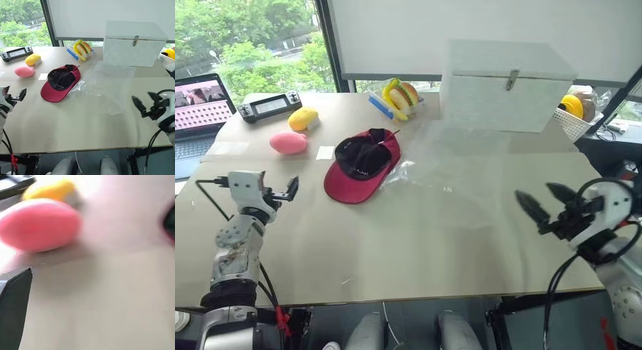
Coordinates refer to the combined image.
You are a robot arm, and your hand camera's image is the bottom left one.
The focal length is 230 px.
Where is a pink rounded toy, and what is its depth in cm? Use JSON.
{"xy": [39, 225], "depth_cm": 24.5}
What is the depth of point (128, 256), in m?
0.254
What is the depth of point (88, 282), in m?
0.233
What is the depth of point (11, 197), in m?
0.457
